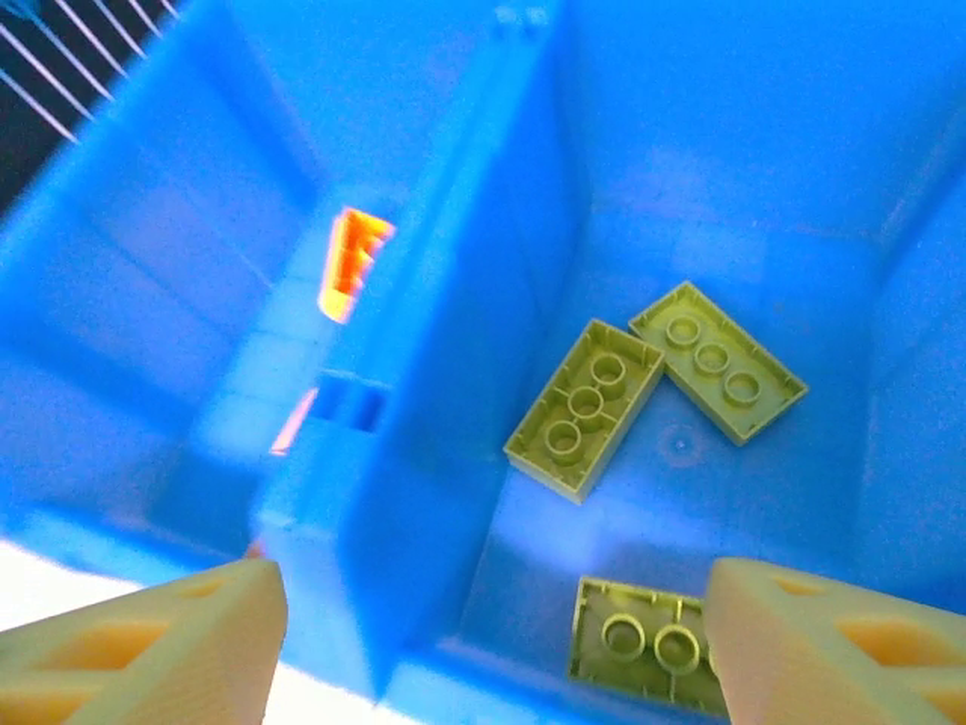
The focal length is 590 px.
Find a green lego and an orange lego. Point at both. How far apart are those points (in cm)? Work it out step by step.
Green lego: at (568, 437), depth: about 23.2 cm
Orange lego: at (359, 233), depth: about 27.3 cm
Gap in the image plane: about 12.7 cm
Depth gap = 27.3 - 23.2 = 4.1 cm
Total distance = sqrt(gap in the image plane^2 + depth gap^2) = sqrt(12.7^2 + 4.1^2) = 13.3 cm
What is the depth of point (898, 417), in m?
0.189
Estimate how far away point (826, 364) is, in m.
0.228
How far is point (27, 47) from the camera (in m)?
0.349
